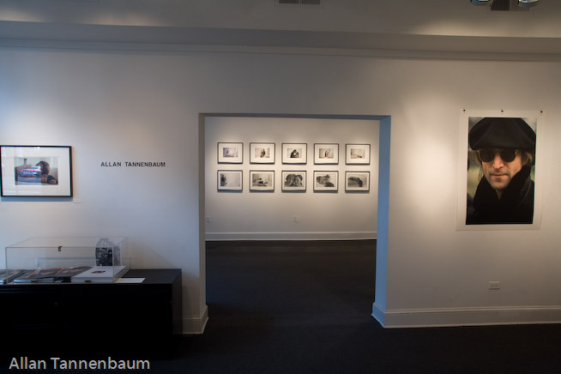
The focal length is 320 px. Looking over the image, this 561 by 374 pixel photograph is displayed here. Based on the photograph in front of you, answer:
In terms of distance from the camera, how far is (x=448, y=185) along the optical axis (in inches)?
165

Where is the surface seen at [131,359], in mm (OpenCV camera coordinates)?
(-1600, 1858, 3406)

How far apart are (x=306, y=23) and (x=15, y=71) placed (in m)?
3.47

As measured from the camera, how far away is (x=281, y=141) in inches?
352

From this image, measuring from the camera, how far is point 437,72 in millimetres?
4090

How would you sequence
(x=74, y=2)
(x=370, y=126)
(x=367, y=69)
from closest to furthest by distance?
(x=74, y=2) < (x=367, y=69) < (x=370, y=126)

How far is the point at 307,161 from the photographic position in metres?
9.00

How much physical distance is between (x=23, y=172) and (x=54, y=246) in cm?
97

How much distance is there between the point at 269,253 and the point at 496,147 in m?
5.21

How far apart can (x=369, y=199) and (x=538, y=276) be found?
517cm

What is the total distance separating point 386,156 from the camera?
4.20 meters

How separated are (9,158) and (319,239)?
282 inches

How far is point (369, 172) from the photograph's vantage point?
364 inches

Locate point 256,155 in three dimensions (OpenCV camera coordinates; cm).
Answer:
(-66, -88, 888)

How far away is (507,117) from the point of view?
13.6 feet

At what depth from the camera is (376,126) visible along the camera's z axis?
9.16 m

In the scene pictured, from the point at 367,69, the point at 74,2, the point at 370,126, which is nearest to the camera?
the point at 74,2

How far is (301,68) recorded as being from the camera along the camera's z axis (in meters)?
4.00

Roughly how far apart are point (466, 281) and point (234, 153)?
6369 millimetres

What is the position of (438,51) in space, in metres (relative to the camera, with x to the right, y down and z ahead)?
(2.02, -1.73, 4.05)

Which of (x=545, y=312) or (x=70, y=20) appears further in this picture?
(x=545, y=312)

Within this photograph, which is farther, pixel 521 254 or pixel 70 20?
pixel 521 254

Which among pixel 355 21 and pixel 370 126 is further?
pixel 370 126
